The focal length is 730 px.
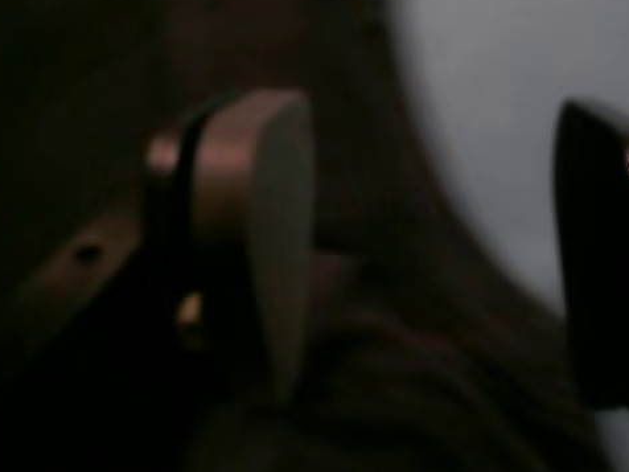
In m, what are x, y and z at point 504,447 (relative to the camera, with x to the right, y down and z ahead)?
(0.052, 0.057, 0.196)

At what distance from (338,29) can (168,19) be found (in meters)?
0.077

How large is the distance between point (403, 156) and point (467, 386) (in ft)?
0.255

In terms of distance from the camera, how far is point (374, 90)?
0.251 metres

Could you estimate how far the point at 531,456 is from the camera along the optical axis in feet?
0.631

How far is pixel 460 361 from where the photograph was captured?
20.8 cm

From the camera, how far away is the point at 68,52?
0.320 metres

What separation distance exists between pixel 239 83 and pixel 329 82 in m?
0.036

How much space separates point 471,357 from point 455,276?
2.5cm

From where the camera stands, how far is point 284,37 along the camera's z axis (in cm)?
27.4

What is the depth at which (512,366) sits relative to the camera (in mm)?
202

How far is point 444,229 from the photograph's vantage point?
0.734 feet

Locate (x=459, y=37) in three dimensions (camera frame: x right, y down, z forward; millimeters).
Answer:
(51, -70, 246)

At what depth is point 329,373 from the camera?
0.729ft

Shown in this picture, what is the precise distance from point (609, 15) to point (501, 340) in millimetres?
116

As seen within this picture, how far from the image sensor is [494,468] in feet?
0.641

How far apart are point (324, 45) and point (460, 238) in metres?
0.094

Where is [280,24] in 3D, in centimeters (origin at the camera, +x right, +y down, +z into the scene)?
(-1.2, -8.1, 27.8)
